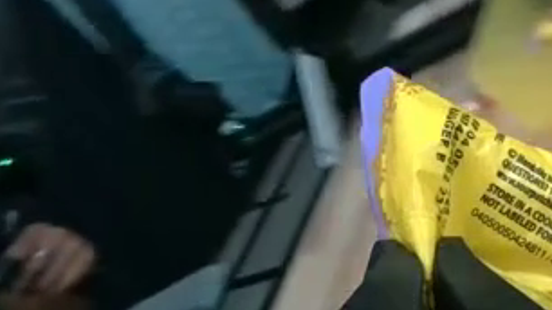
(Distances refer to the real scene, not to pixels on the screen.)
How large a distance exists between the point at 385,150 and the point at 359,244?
378mm

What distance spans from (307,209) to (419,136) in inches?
19.19

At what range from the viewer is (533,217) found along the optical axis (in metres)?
0.105

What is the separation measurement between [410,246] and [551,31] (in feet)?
1.441

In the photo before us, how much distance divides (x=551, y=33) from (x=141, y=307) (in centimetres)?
74.6

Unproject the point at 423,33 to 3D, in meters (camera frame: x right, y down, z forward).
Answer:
(0.170, -0.141, 0.665)

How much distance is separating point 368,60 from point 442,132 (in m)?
0.605

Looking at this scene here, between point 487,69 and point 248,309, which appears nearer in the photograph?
point 487,69

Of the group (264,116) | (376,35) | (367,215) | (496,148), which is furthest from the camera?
(264,116)

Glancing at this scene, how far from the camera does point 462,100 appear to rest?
528 millimetres

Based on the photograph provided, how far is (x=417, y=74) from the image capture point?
64.3cm

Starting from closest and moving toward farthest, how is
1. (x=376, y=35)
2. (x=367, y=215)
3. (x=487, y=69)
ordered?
(x=487, y=69) → (x=367, y=215) → (x=376, y=35)

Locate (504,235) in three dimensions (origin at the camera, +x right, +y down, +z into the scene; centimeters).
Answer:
(4.3, 1.5, 10.4)

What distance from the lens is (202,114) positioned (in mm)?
849

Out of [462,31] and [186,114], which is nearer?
[462,31]

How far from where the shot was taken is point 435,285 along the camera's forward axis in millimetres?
90

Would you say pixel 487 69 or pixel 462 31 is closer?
pixel 487 69

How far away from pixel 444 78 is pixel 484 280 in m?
0.537

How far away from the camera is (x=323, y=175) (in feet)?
2.053

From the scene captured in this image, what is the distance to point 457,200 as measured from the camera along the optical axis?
0.105 metres

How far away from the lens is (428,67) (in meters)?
0.638

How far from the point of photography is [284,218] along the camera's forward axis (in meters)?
0.636

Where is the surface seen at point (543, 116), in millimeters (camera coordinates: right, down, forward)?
(189, -28, 392)
